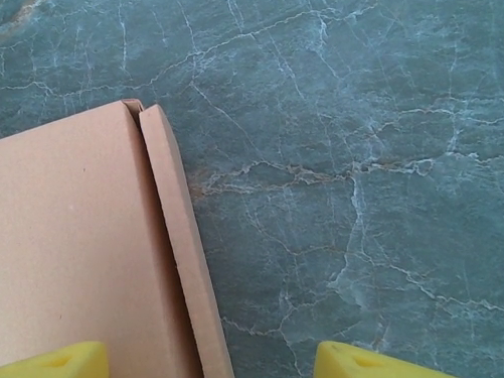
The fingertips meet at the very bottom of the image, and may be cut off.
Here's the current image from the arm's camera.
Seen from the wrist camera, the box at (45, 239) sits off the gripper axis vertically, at 1.8 cm up.
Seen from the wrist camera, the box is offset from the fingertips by 4.6 cm to the left.
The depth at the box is 10.8 cm.
